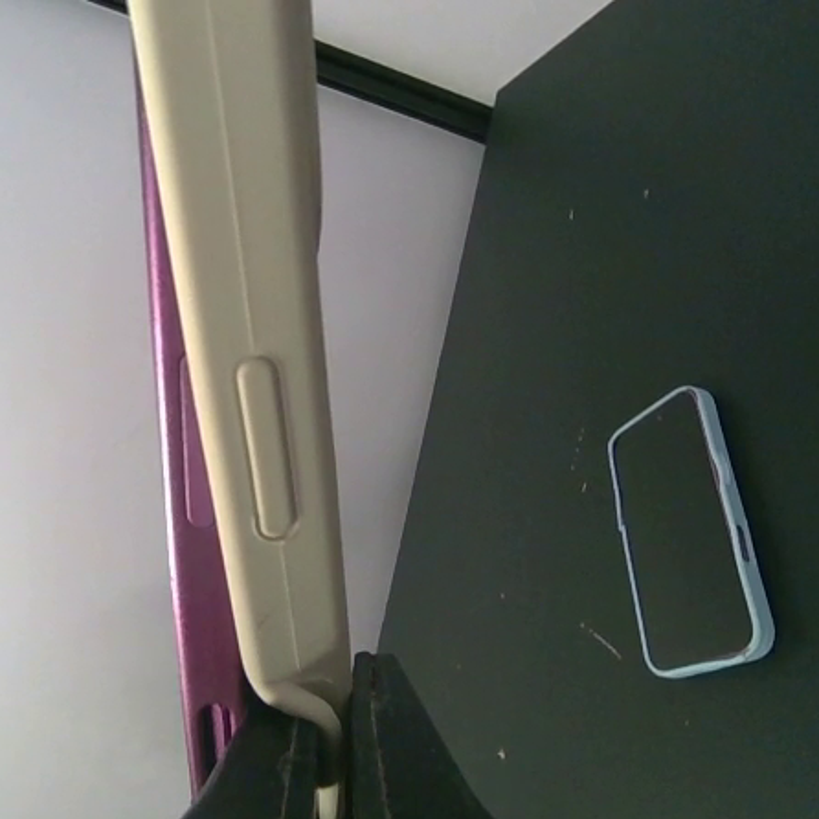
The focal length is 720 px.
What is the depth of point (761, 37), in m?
0.418
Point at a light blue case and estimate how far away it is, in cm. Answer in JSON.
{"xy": [757, 647], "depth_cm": 32.9}
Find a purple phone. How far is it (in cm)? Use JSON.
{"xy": [212, 674], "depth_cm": 8.0}
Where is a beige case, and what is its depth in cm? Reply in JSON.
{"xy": [228, 65], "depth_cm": 5.0}
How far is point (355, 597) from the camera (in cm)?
77.7
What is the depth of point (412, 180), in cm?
77.7
